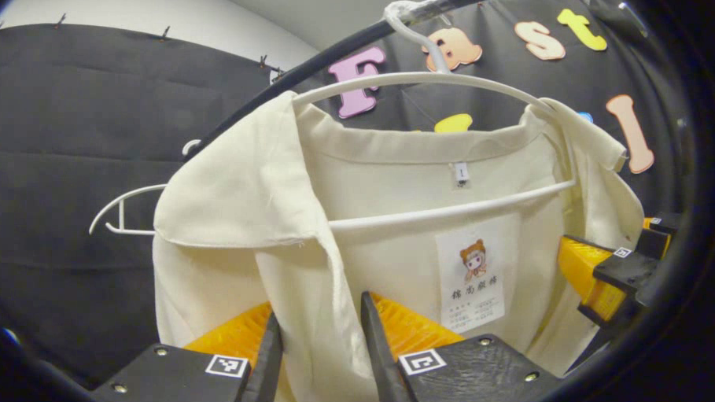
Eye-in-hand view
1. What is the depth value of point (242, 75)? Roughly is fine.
113 cm.
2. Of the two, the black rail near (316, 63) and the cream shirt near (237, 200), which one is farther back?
The black rail.
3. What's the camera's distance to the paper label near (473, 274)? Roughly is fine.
16 cm.
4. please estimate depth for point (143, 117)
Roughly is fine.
64 cm.
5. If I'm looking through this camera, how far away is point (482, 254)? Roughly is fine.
16 cm.
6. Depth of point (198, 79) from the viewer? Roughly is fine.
88 cm.
